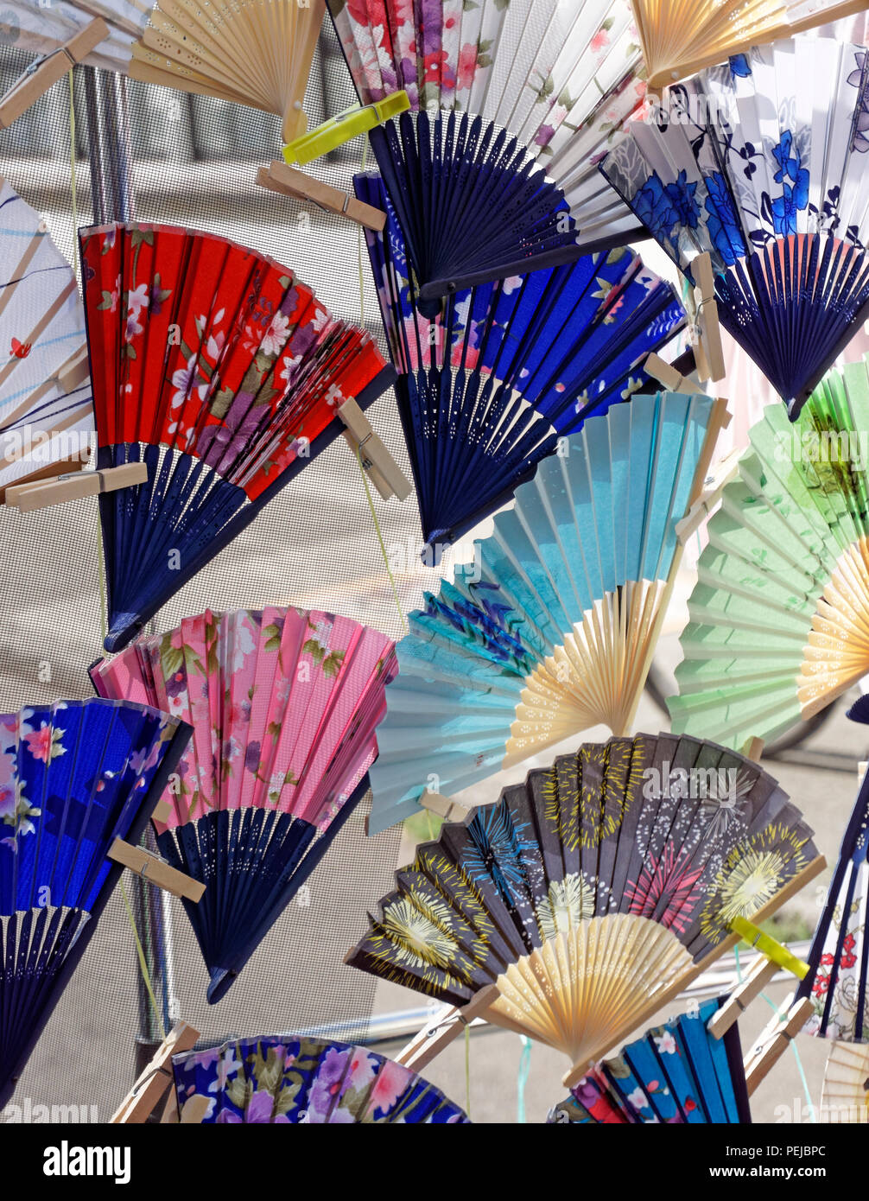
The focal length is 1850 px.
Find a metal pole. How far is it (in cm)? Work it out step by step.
Pixel: (104, 212)
Edges: (104, 74), (155, 1120)
Apparent span = sqrt((155 - 104)**2 + (1120 - 74)**2) = 1047 px
True span ~ 55.9 cm
Distance from the camera = focal length * true span / apparent span = 1850 * 55.9 / 1047 = 98.8 cm
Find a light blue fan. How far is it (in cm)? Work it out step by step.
Pixel: (548, 609)
Edges: (372, 832), (707, 397)
Apparent span = sqrt((707 - 372)**2 + (832 - 397)**2) = 549 px
True span ~ 31.6 cm
Distance from the camera = focal length * true span / apparent span = 1850 * 31.6 / 549 = 106.5 cm
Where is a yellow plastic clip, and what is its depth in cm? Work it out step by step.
Pixel: (345, 129)
Edges: (285, 157), (409, 96)
Apparent span = sqrt((409 - 285)**2 + (157 - 96)**2) = 138 px
True span ~ 7.3 cm
Distance from the camera = focal length * true span / apparent span = 1850 * 7.3 / 138 = 97.9 cm
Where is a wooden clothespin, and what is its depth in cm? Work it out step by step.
Pixel: (320, 193)
Edges: (259, 168), (385, 222)
Apparent span = sqrt((385 - 259)**2 + (222 - 168)**2) = 137 px
True span ~ 7.3 cm
Distance from the camera = focal length * true span / apparent span = 1850 * 7.3 / 137 = 98.6 cm
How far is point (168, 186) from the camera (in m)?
1.001
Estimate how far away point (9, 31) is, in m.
0.924
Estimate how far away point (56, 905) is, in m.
0.954
